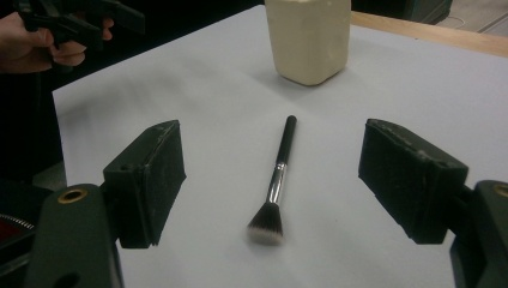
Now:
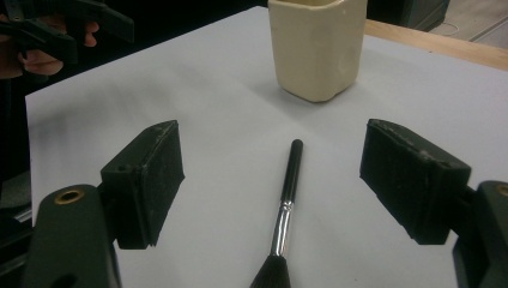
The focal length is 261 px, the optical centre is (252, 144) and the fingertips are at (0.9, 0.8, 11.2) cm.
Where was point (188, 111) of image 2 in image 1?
[196, 97]
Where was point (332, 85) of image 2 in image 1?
[323, 70]
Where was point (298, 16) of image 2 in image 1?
[290, 8]
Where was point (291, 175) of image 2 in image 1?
[285, 143]
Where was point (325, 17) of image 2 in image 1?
[313, 9]
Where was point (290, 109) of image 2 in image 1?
[286, 92]
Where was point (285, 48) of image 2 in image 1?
[280, 38]
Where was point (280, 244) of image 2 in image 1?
[274, 193]
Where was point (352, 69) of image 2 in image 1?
[341, 54]
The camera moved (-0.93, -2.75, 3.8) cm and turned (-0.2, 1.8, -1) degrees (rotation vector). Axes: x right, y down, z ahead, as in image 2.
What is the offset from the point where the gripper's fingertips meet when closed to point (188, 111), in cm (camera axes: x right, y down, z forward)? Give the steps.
Same point in image 1: (196, 97)
Lens distortion: small
With the camera's turn undone = (196, 97) rotated by (0.2, -1.8, 1) degrees = (188, 95)
Disparity in y = 95 - 111 = -16 px
Pixels from centre = 95 - 144 = -49 px
Depth = (focal length * move down - pixels from centre * move ahead) / disparity = (261 * (-2.75) - (-49) * 3.8) / (-16) = (-717.75 - (-186.2)) / (-16) = -531.55 / (-16) = 33.2 cm
Right of the camera = (x - centre x) * depth / focal length = (188 - 252) * 33.2 / 261 = -8.1 cm
Down from the camera = (y - centre y) * depth / focal length = (111 - 144) * 33.2 / 261 = -4.2 cm
Offset = (right, down, depth) - fingertips = (-8.1, -4.2, 33.2) - (0.9, 0.8, 11.2) = (-9.0, -5.0, 22.0) cm
Is that point where the fingertips would close? no
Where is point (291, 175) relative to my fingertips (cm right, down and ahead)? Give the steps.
Same point in image 1: (285, 143)
Lens distortion: small
With the camera's turn undone = (285, 143) rotated by (0.2, -1.8, 1) degrees = (277, 143)
Disparity in y = 143 - 175 = -32 px
Pixels from centre = 143 - 144 = -1 px
Depth = (focal length * move down - pixels from centre * move ahead) / disparity = (261 * (-2.75) - (-1) * 3.8) / (-32) = (-717.75 - (-3.8)) / (-32) = -713.95 / (-32) = 22.3 cm
Right of the camera = (x - centre x) * depth / focal length = (291 - 252) * 22.3 / 261 = 3.3 cm
Down from the camera = (y - centre y) * depth / focal length = (175 - 144) * 22.3 / 261 = 2.6 cm
Offset = (right, down, depth) - fingertips = (3.3, 2.6, 22.3) - (0.9, 0.8, 11.2) = (2.4, 1.8, 11.1) cm
Is that point where the fingertips would close? no
